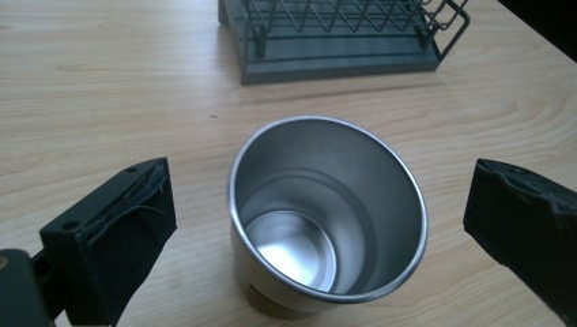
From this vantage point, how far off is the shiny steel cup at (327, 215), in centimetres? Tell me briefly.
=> Its depth is about 17.7 cm.
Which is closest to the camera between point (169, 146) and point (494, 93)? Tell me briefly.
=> Point (169, 146), it seems.
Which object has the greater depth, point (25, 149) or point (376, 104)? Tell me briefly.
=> It would be point (376, 104).
